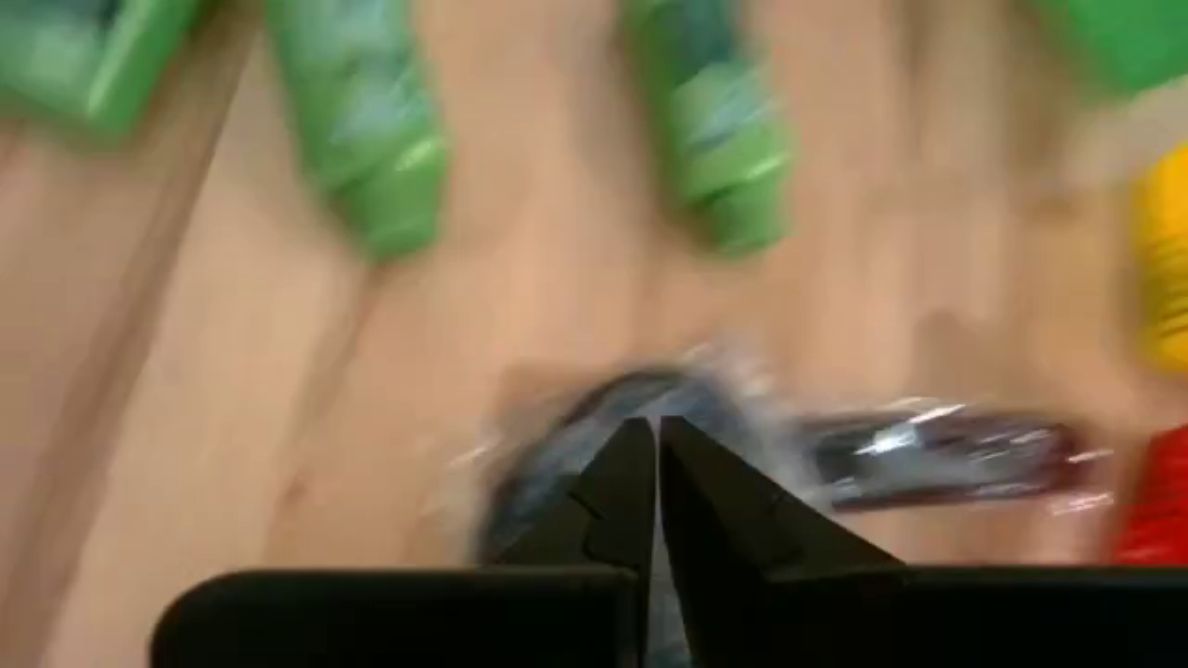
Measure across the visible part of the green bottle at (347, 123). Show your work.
True size ≈ 3.5 cm
Edge pixels: (299, 137), (431, 101)
Size in pixels = √((431 − 299)² + (137 − 101)²) = 137 px
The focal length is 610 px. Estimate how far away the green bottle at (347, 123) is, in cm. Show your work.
Depth = focal length × true size / size in pixels = 610 × 3.5 / 137 = 15.6 cm
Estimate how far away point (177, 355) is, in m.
0.151
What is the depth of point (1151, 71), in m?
0.241
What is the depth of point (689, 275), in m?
0.191
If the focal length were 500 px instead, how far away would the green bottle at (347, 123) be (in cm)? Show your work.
Depth = focal length × true size / size in pixels = 500 × 3.5 / 137 = 12.8 cm
